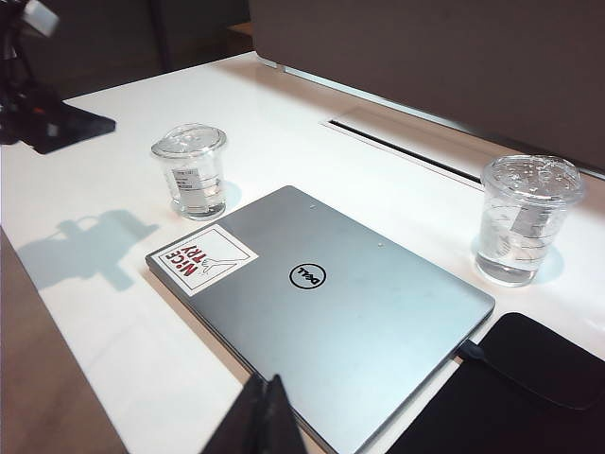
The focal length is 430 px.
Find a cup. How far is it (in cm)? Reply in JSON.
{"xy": [532, 191], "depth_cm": 41.0}
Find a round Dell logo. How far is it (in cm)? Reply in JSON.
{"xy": [307, 276], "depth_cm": 47.1}
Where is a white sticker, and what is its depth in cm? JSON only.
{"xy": [202, 259], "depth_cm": 49.8}
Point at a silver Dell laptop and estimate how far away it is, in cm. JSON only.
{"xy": [319, 303], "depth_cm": 44.0}
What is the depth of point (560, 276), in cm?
49.0
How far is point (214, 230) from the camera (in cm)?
54.2
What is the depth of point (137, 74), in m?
2.697
